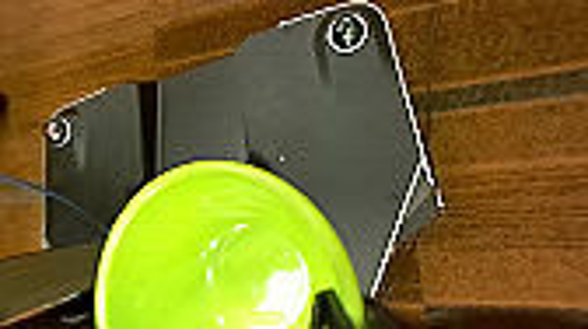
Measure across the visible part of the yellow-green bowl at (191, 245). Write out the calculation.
Actual size ≈ 9.2 cm
Endpoints: (103, 245), (341, 245)
Apparent size = 341 - 103 = 238 px
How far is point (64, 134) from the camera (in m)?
0.580
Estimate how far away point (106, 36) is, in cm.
91.3
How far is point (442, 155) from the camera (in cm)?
64.0
